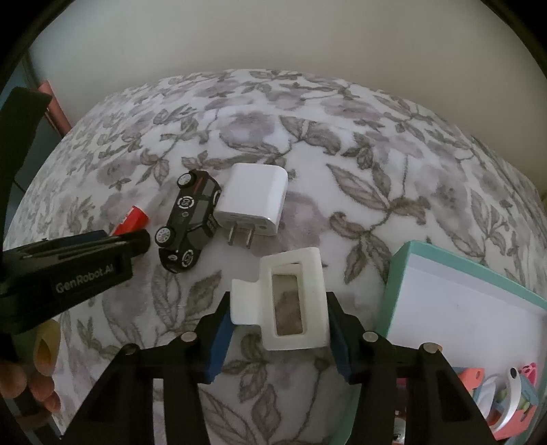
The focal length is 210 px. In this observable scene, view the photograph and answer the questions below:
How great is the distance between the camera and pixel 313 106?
0.695 ft

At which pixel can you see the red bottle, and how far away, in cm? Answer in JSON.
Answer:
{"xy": [132, 221], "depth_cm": 13.7}

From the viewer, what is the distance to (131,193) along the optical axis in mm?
173

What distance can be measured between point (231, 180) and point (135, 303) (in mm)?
116

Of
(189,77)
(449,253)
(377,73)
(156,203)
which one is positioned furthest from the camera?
(189,77)

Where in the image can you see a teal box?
(462,301)

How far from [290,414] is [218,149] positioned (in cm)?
22.1

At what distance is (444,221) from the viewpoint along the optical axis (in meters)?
0.140

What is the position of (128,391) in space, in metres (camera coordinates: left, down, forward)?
(0.050, 0.050, 0.043)

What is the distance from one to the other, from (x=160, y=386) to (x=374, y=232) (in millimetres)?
187

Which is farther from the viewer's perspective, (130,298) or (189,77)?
(189,77)

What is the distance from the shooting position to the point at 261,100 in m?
0.225

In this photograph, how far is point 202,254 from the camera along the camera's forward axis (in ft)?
0.462

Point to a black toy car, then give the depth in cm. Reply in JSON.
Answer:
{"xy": [191, 219], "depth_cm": 12.0}

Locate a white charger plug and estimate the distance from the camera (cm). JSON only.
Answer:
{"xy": [253, 199], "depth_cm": 12.7}

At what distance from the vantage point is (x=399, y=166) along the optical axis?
0.517 ft

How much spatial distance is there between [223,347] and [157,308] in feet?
0.248

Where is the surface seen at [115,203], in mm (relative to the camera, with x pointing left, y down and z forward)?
(171, -39, 170)

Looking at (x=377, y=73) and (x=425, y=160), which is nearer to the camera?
(x=425, y=160)

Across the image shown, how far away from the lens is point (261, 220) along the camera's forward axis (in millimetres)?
125

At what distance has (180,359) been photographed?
0.062 metres
